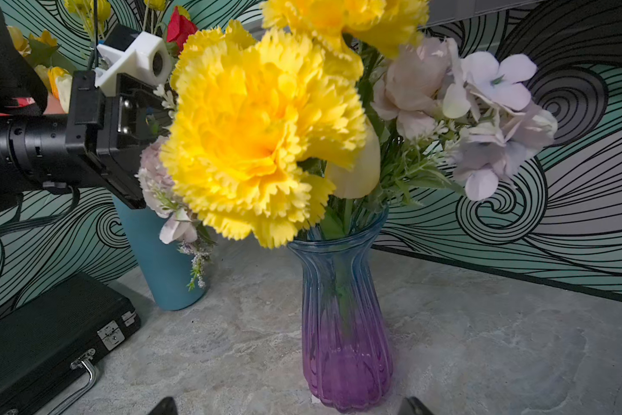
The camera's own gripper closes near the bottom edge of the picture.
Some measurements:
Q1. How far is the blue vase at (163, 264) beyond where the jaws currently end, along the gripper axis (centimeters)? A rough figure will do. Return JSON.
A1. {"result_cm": 37}

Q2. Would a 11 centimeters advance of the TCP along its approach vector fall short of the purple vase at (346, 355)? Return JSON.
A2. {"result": true}

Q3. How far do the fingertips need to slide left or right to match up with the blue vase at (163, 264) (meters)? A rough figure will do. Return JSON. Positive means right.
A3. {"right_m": -0.21}

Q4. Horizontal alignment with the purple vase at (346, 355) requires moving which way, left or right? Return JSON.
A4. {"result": "right"}

